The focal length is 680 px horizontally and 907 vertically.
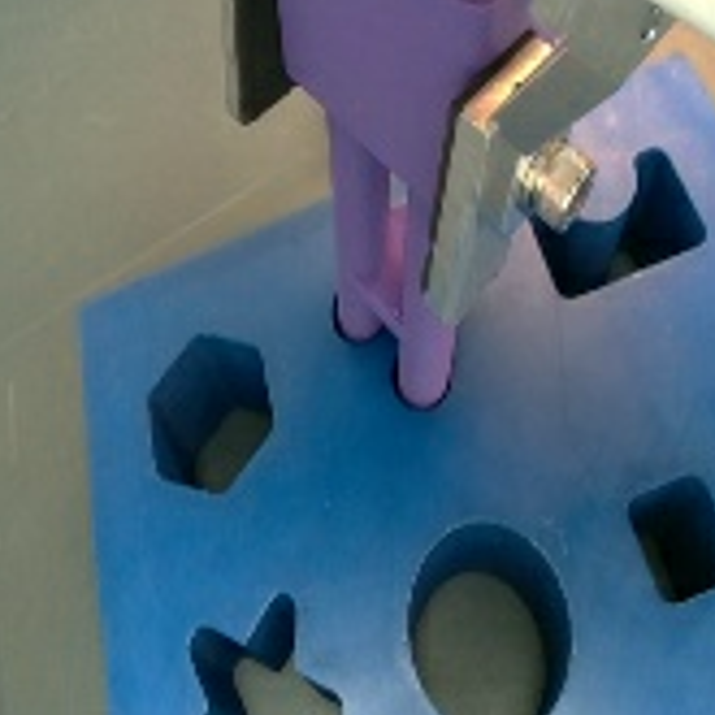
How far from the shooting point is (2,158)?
1.081 feet

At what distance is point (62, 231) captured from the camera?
310 mm

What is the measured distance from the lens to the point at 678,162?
232mm

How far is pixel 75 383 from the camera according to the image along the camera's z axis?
282mm

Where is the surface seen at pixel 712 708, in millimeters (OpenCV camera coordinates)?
(89, 66, 178)

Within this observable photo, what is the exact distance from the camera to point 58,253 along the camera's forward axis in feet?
1.00

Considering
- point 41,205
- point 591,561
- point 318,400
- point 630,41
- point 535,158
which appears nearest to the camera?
point 630,41

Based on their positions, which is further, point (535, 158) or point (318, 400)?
point (318, 400)

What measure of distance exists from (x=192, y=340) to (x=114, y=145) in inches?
5.45

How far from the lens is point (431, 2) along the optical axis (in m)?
0.12

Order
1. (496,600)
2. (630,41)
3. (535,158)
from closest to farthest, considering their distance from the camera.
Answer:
(630,41)
(535,158)
(496,600)

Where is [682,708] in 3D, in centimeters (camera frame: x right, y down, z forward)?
(8.2, 6.6, 17.9)

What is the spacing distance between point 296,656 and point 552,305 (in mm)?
112

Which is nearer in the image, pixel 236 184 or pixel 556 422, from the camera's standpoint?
pixel 556 422

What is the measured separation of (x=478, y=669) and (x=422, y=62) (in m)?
0.16

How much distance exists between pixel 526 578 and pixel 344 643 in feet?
0.21

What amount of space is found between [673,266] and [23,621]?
0.811 feet

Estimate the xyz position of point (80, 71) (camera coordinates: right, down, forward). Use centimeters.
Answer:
(-14.7, -11.4, 34.5)

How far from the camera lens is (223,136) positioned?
1.049 feet

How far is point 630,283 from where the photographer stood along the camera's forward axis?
0.719 feet

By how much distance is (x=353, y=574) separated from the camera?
0.20m

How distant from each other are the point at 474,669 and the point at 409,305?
0.328 ft

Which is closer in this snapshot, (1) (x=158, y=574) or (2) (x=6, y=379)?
(1) (x=158, y=574)
